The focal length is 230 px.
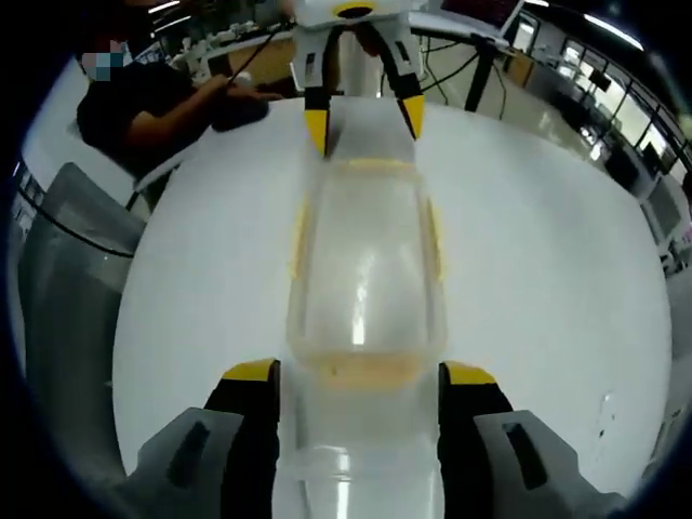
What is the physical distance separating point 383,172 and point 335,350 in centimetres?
16.9

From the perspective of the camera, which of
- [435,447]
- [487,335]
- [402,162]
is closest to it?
[435,447]

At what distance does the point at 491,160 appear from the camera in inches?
9.19

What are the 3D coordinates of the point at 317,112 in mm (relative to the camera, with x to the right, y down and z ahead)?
(-33, -131, 168)

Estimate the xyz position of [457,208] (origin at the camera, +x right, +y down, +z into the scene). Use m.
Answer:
(0.097, -0.052, 0.198)

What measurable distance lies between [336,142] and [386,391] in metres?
0.25

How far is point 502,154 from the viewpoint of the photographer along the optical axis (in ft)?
0.80

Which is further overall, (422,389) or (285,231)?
(285,231)

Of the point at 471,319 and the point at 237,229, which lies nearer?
the point at 471,319

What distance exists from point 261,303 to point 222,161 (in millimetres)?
199

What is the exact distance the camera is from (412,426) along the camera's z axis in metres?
0.12

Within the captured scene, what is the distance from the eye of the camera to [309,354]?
147 mm

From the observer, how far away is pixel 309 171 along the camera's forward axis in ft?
0.71

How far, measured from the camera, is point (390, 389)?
13.6 cm

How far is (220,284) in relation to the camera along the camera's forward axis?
0.548ft

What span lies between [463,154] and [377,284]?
7.86 inches

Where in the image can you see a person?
[140,107]

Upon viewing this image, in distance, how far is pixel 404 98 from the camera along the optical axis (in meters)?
0.16
